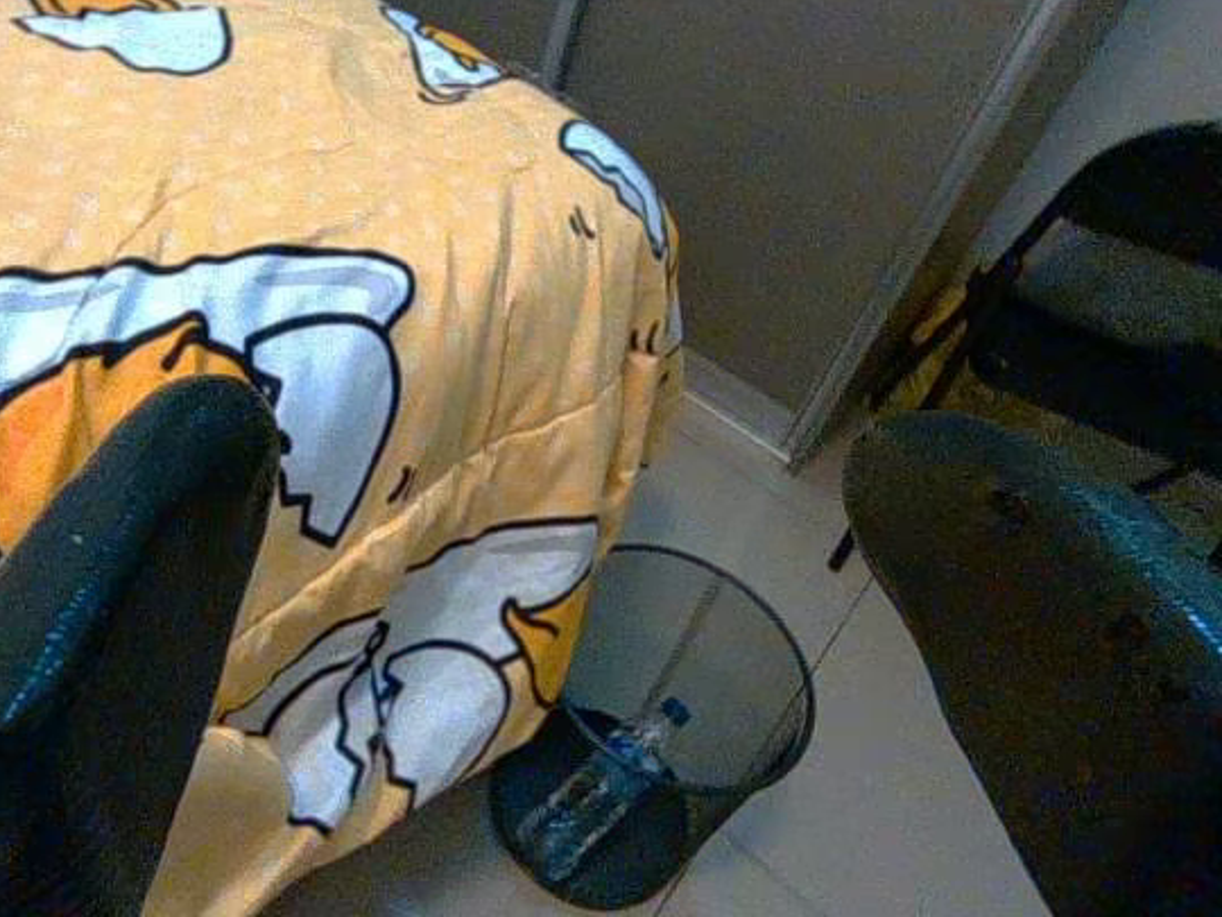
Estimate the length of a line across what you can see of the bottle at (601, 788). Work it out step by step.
Physical size ≈ 20.5 cm
Opposite edges: (530, 865), (681, 703)
Size in pixels = √((681 − 530)² + (865 − 703)²) = 221 px
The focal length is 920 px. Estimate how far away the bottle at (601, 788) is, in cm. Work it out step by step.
Depth = focal length × physical size / size in pixels = 920 × 20.5 / 221 = 85.3 cm
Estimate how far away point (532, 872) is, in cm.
83.4
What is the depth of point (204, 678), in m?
0.085
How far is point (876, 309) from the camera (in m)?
1.257
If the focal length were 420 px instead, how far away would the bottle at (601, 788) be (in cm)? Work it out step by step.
Depth = focal length × physical size / size in pixels = 420 × 20.5 / 221 = 39.0 cm
